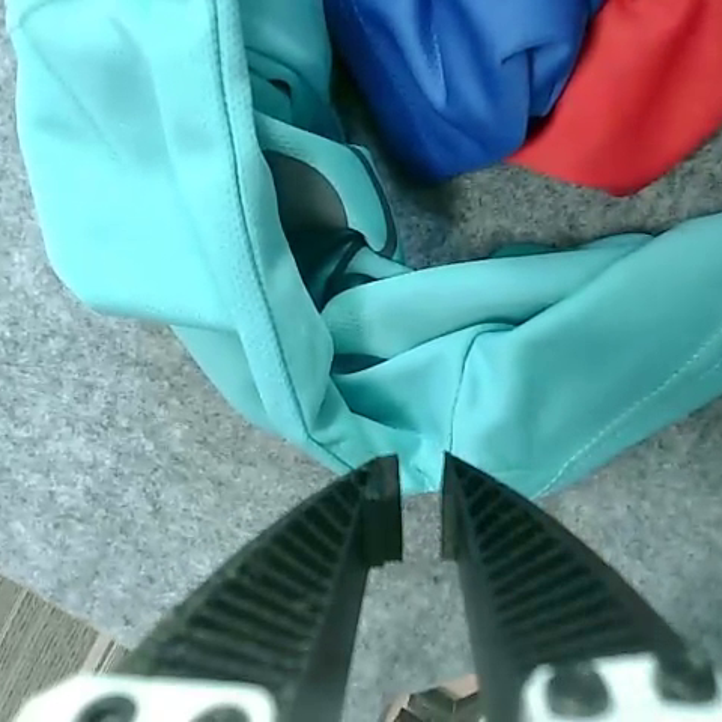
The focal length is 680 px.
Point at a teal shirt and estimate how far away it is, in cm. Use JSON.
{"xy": [208, 206], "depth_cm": 14.7}
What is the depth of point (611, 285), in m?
0.18
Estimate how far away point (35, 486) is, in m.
0.25
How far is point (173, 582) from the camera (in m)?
0.25
